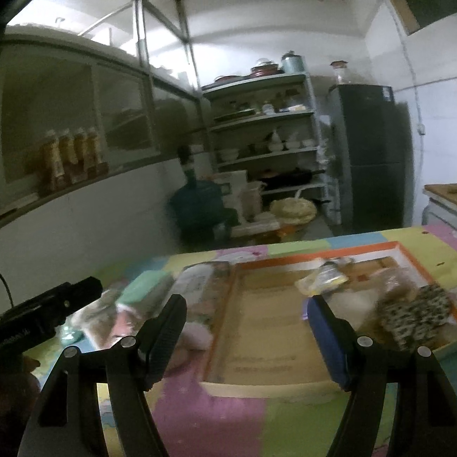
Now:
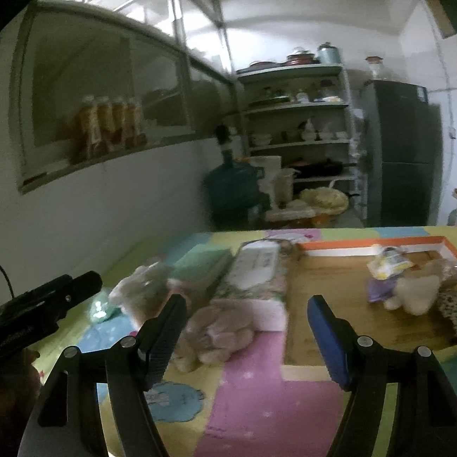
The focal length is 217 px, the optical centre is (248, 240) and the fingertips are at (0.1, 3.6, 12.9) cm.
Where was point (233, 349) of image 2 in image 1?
[171, 365]
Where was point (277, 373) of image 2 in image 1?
[205, 389]
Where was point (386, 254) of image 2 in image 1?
[322, 269]
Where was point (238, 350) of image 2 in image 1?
[175, 367]
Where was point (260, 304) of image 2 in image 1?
[188, 326]
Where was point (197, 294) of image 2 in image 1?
[139, 317]
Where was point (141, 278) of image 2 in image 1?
[97, 303]
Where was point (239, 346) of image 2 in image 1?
[176, 363]
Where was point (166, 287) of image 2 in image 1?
[116, 311]
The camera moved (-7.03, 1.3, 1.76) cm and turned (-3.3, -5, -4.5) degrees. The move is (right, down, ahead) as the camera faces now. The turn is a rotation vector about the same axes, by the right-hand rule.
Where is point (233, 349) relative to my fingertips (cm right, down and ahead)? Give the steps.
Same point in image 1: (171, 365)
Lens distortion: too large to triangulate
Estimated depth ~ 21.7 cm
Right of the camera ~ -1.7 cm
Down from the camera ~ 12.0 cm
From the fingertips = (right, down, depth) - fingertips = (-1.7, 12.0, 21.7) - (0.1, 3.6, 12.9) = (-1.8, 8.4, 8.8) cm
Between the fingers? no
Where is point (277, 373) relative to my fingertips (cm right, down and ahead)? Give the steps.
Same point in image 1: (205, 389)
Lens distortion: too large to triangulate
Estimated depth ~ 19.2 cm
Right of the camera ~ 2.9 cm
Down from the camera ~ 13.7 cm
From the fingertips = (right, down, depth) - fingertips = (2.9, 13.7, 19.2) - (0.1, 3.6, 12.9) = (2.8, 10.1, 6.3) cm
Between the fingers? no
